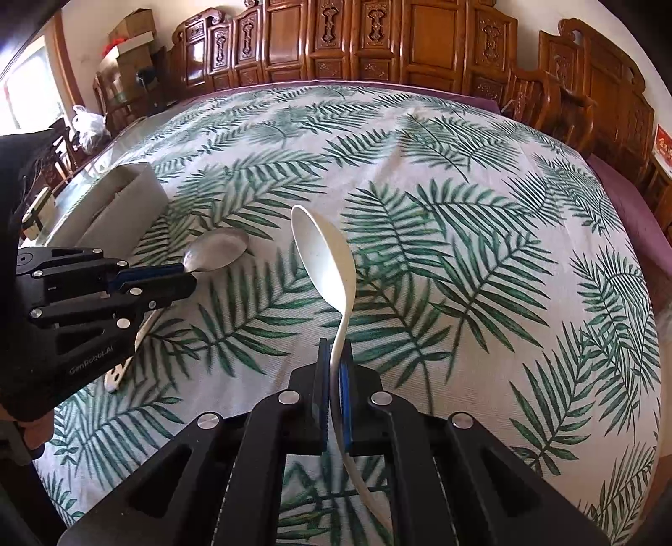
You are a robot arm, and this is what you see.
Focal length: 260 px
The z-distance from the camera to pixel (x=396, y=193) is 20.4 centimeters.
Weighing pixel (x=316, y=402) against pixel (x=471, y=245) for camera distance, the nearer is pixel (x=316, y=402).
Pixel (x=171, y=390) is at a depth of 12.4 centimeters.
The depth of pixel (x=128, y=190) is 17.1 centimeters.
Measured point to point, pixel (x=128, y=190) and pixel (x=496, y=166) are 38.4 centimeters apart.
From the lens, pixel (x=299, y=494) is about 9.3 centimeters away.
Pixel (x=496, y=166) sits 23.1 centimeters from the camera.
